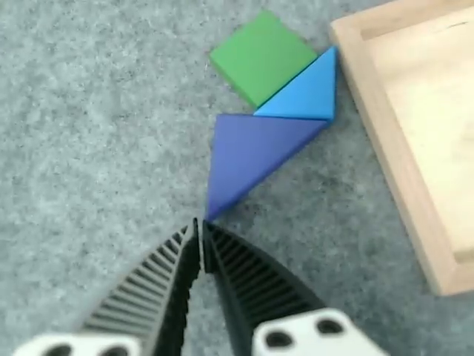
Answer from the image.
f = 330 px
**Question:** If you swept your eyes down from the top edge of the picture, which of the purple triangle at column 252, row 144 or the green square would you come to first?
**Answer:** the green square

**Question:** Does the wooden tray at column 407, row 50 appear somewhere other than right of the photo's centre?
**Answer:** no

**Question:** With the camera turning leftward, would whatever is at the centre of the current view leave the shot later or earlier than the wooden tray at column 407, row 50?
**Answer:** later

